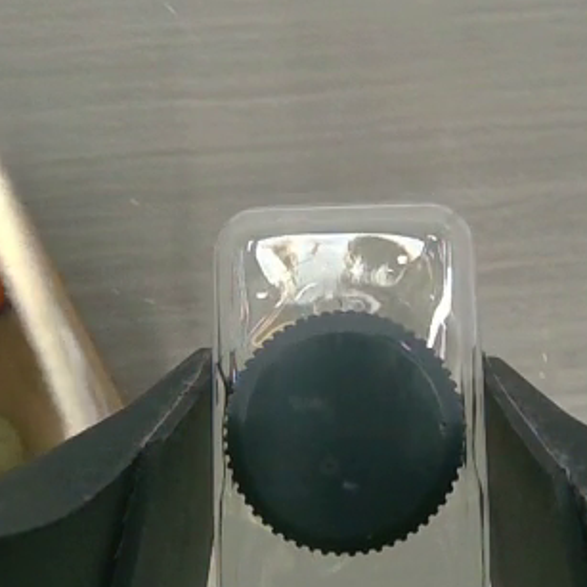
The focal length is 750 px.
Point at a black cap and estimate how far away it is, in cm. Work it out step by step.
Pixel: (343, 433)
Endpoints: (260, 349), (429, 518)
Size in the image = √((429 - 260)² + (518 - 349)²) = 239 px
True size ≈ 3.4 cm
Distance = focal length · true size / size in the image = 750 · 3.4 / 239 = 10.7 cm
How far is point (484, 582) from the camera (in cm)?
12.7
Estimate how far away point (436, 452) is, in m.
0.11
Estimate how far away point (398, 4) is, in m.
0.52
